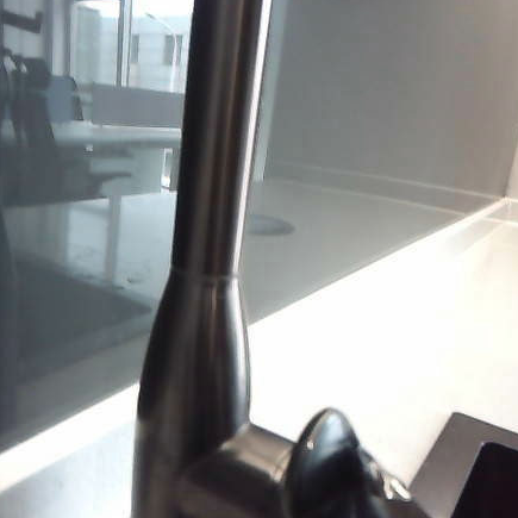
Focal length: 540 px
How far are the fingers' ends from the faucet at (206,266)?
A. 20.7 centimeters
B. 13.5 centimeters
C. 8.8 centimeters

C

